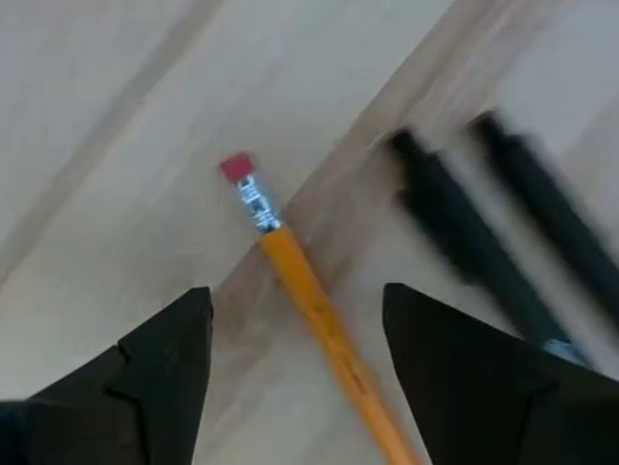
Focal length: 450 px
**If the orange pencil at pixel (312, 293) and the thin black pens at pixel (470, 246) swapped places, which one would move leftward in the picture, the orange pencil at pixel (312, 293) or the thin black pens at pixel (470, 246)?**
the thin black pens

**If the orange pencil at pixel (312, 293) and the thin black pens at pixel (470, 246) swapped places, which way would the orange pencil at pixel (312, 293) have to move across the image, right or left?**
right

